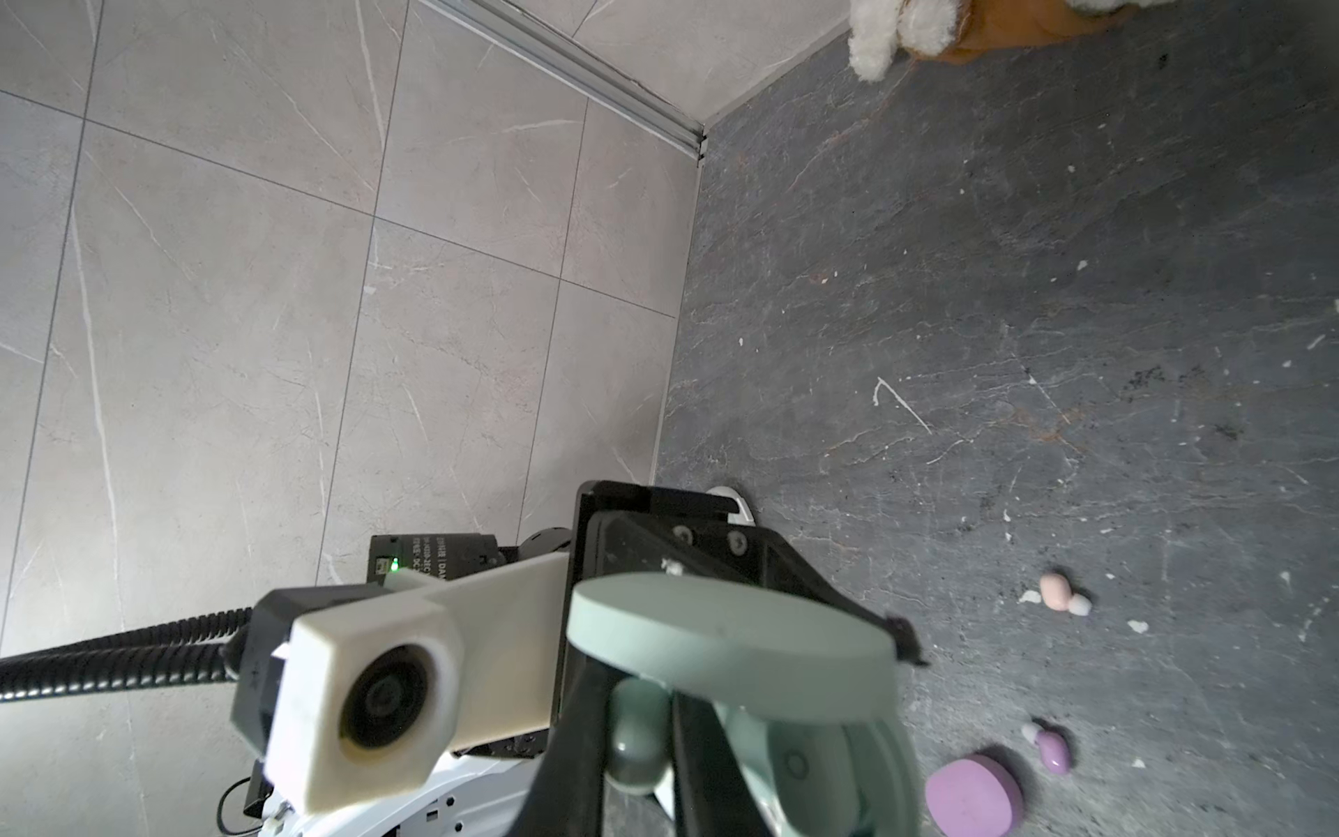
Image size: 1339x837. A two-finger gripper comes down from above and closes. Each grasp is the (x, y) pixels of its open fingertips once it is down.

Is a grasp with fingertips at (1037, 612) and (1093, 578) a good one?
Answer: Yes

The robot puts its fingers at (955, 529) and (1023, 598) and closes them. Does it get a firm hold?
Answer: No

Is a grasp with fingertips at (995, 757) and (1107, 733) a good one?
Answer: No

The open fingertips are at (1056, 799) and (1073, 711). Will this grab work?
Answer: Yes

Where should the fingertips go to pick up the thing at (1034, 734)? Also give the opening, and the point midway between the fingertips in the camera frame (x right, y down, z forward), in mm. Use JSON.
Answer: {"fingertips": [[1029, 763], [1071, 722]], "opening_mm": 40, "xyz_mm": [264, 195, 301]}

